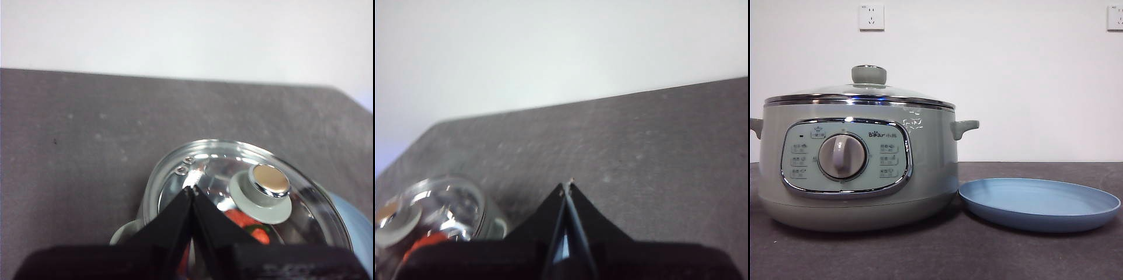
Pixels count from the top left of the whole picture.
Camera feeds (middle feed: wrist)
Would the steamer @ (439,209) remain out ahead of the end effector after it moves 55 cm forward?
no
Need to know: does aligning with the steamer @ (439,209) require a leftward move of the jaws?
yes
